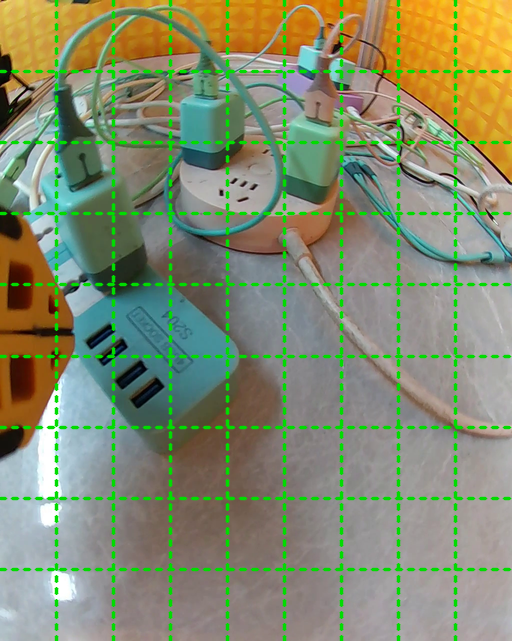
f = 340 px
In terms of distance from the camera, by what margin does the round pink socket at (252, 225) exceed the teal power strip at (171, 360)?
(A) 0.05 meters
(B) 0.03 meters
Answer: (A) 0.05 meters
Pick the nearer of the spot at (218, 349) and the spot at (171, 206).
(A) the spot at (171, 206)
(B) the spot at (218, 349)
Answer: (B) the spot at (218, 349)
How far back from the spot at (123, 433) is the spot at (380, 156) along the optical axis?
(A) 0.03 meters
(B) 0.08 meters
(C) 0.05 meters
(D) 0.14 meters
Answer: (D) 0.14 meters
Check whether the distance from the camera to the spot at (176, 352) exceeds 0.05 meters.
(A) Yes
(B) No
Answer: (A) Yes
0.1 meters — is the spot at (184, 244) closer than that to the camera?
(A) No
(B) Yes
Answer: (A) No
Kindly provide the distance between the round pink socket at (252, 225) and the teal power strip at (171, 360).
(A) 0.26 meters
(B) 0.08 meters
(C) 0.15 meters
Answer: (B) 0.08 meters
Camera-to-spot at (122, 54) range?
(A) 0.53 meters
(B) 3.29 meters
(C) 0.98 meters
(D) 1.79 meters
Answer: (A) 0.53 meters
